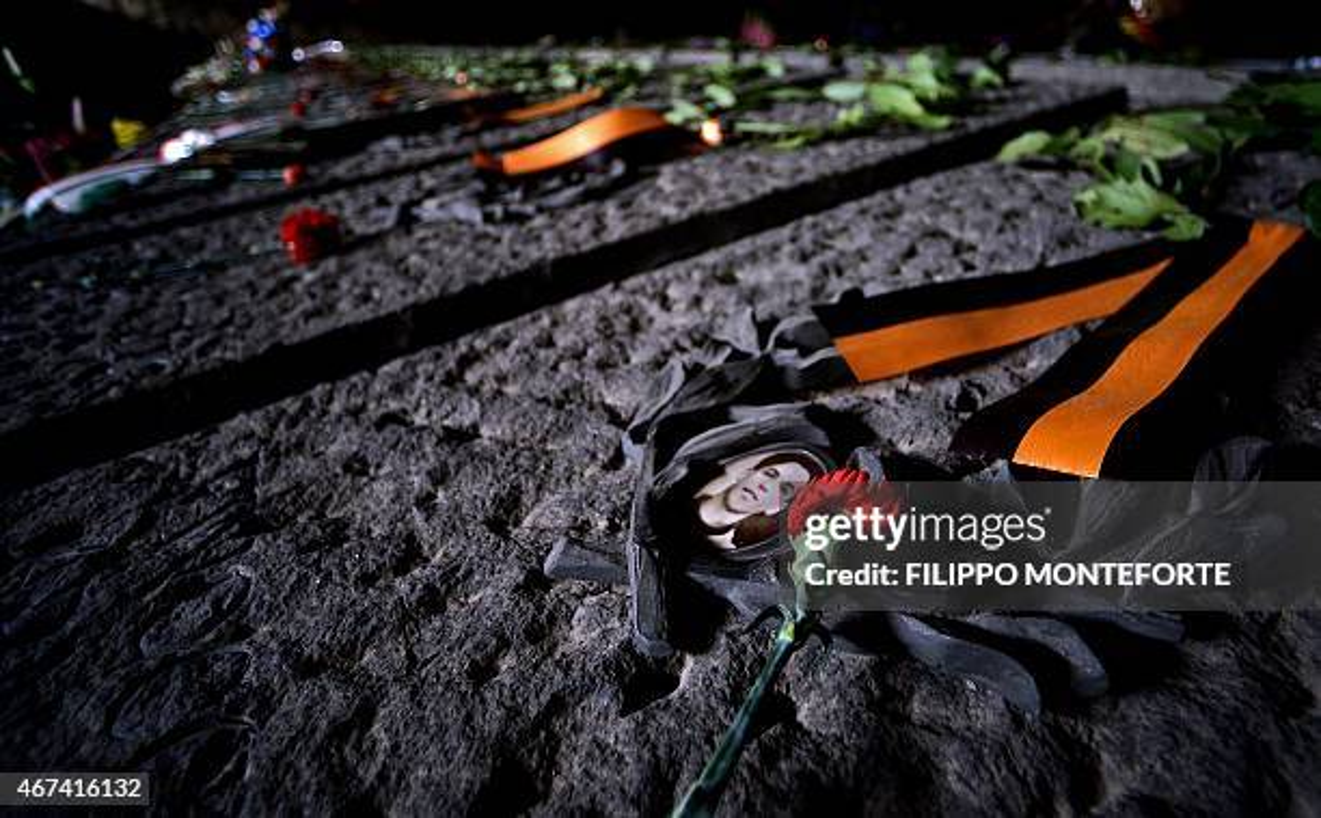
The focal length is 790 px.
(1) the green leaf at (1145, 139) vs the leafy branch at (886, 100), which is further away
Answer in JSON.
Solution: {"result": "leafy branch"}
